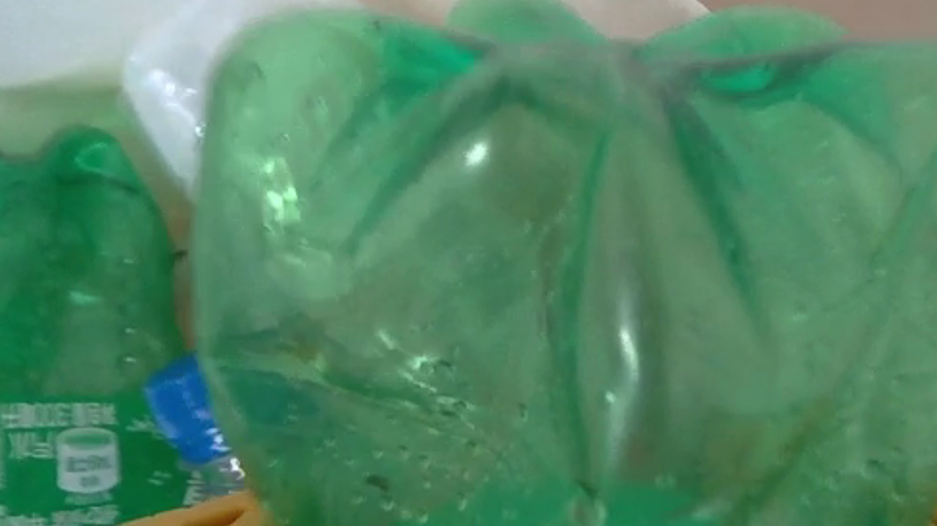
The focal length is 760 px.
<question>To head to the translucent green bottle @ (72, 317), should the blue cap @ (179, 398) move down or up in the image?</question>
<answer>up</answer>
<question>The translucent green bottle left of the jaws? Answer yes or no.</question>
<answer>yes</answer>
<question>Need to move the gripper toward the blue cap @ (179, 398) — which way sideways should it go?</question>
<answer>left</answer>
